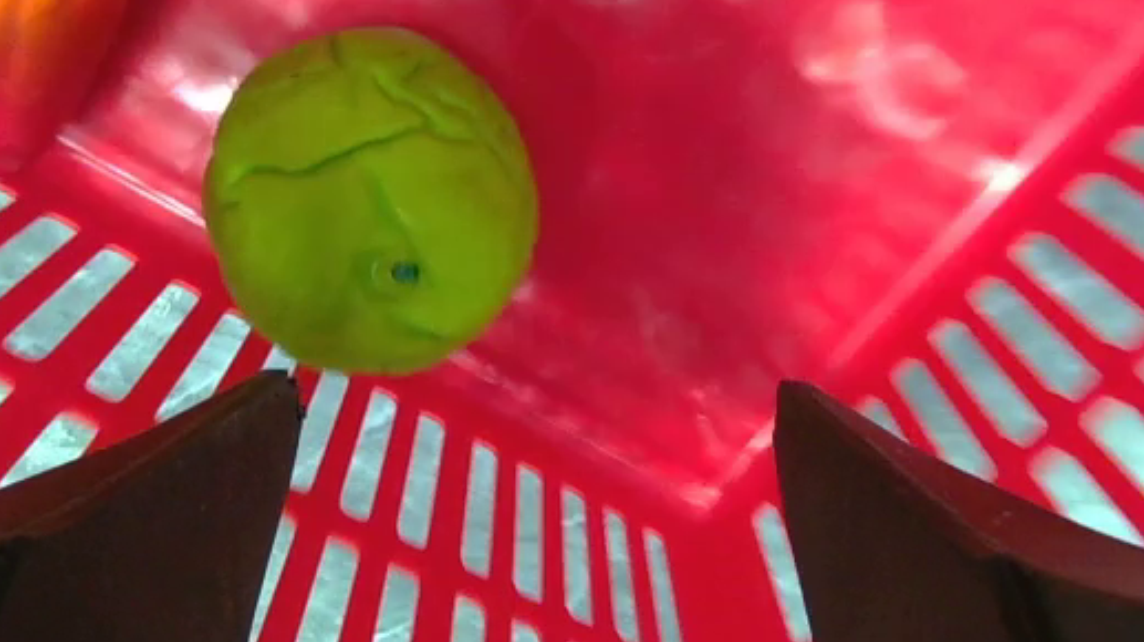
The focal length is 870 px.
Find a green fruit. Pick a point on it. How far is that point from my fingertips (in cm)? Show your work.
Where the fingertips would meet: pixel (535, 396), depth: about 14.9 cm
Green fruit: pixel (368, 182), depth: about 15.3 cm
Ahead = object depth - fingertip depth = 15.3 - 14.9 = 0.4 cm
Right of the fingertips: about -3.0 cm
Down from the fingertips: about -3.7 cm
Straight-line distance = sqrt(ahead^2 + right^2 + down^2) = sqrt(0.4^2 + (-3.0)^2 + (-3.7)^2) = 4.8 cm
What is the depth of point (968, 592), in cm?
7.7
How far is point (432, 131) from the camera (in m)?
0.159
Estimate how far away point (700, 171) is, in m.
0.215
